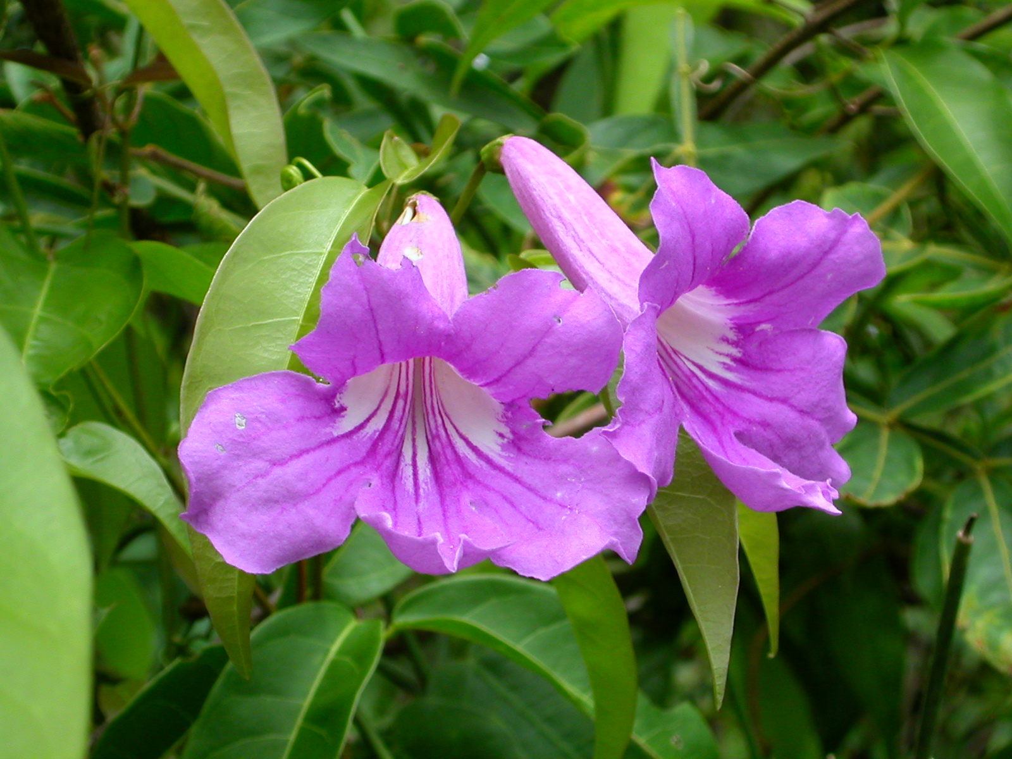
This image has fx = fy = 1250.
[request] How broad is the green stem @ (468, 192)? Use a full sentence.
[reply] The green stem @ (468, 192) has a width of 2 mm.
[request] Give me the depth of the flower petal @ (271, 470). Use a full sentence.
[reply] From where the picture was taken, the flower petal @ (271, 470) is about 166 mm away.
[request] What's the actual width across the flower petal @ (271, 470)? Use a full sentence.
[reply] The width across the flower petal @ (271, 470) works out to 25 mm.
